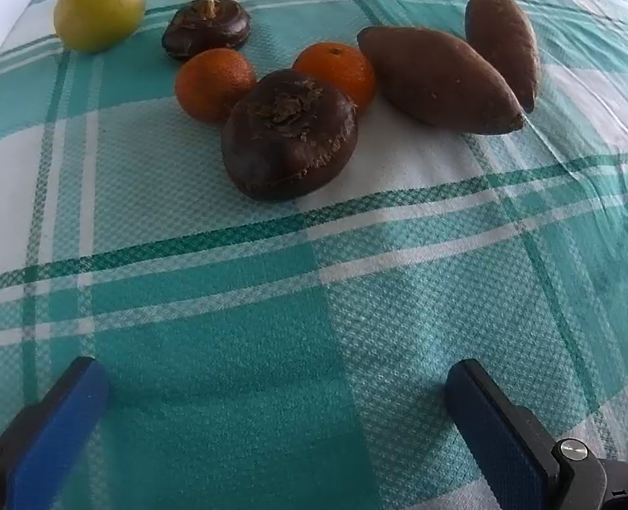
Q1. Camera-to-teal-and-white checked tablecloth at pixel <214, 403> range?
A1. about 4.2 inches

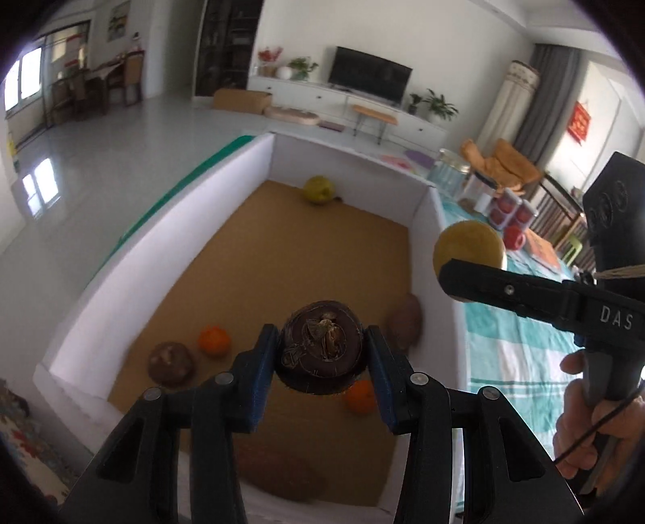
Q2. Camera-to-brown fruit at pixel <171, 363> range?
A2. about 7.2 inches

